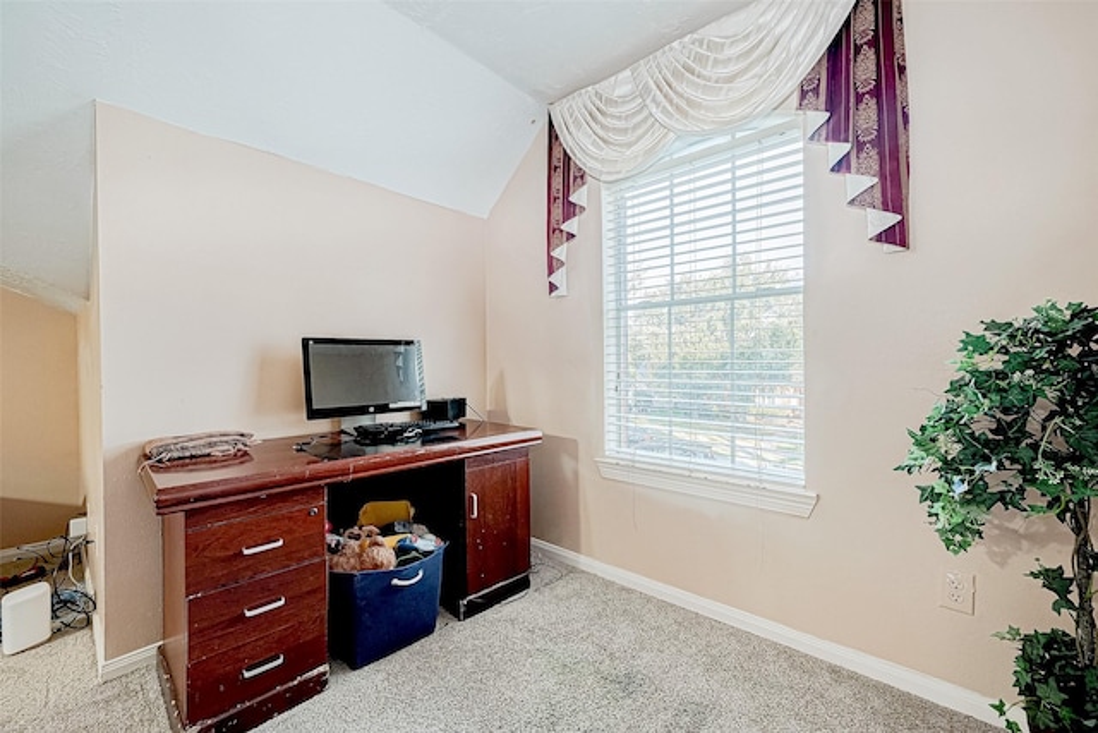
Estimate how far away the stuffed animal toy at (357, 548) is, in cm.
203.5
